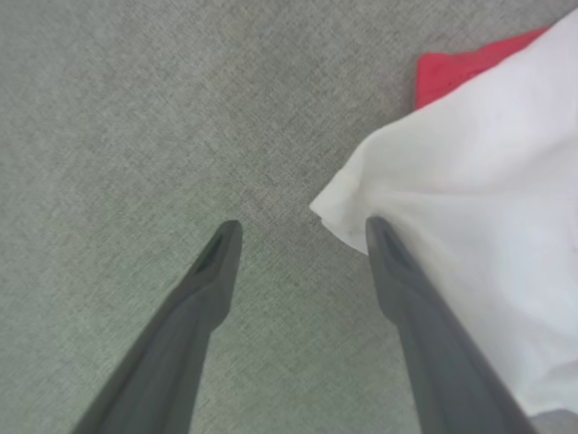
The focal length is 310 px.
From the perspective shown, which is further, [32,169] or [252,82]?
[32,169]

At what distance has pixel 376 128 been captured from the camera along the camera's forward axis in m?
0.10

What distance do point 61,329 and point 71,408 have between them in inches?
1.52

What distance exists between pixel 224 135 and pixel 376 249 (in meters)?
0.07

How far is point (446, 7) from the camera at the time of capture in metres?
0.10

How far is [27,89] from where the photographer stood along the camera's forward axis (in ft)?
0.42

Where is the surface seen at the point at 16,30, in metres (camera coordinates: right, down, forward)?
(-0.110, -0.075, 0.126)

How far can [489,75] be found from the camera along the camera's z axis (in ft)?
0.31

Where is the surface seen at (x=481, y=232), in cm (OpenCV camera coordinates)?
(6.3, 0.5, 9.8)

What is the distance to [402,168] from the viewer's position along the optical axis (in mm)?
106

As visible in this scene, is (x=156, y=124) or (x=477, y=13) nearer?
(x=477, y=13)

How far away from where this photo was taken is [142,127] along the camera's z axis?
4.77 inches

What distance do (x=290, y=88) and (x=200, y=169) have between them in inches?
1.74

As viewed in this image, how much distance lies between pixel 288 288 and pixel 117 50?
11.1 cm

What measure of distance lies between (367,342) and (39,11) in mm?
183

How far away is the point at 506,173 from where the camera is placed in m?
0.10

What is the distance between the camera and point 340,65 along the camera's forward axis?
0.343ft

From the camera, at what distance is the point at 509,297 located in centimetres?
9.5

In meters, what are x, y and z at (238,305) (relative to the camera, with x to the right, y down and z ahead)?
(-0.020, 0.034, 0.125)

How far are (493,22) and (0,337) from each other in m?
0.24

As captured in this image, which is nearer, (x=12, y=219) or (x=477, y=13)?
(x=477, y=13)
